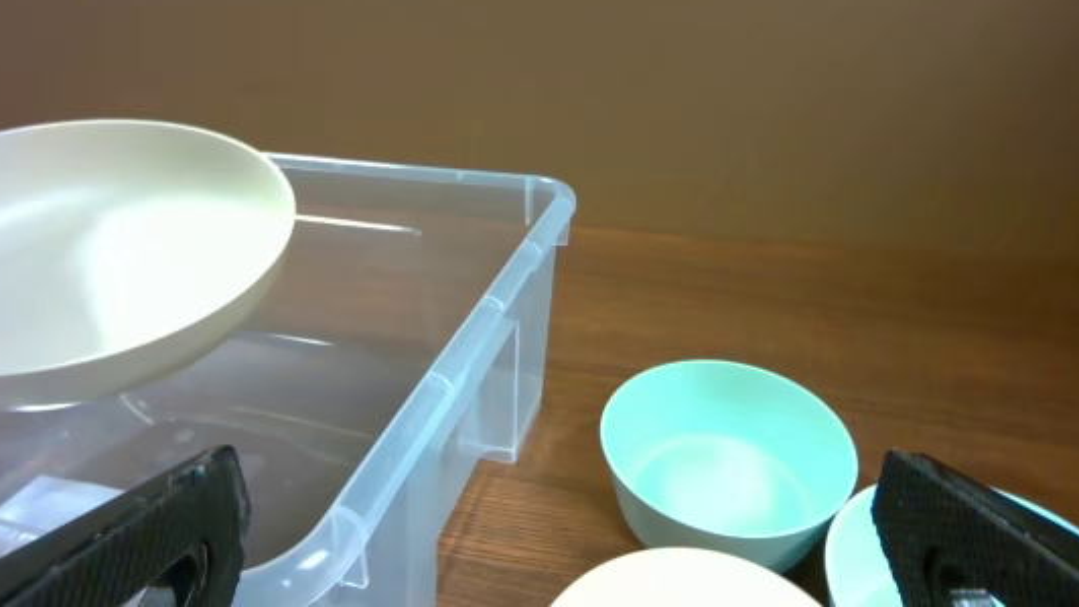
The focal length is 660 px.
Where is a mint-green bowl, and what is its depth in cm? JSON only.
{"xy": [727, 443], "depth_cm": 36.4}
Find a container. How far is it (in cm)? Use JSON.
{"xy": [370, 390], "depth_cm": 40.9}
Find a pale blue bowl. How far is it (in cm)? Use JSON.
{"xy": [852, 559], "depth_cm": 27.1}
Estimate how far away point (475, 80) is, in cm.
59.9
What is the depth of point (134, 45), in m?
0.634
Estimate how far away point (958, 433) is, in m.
0.384
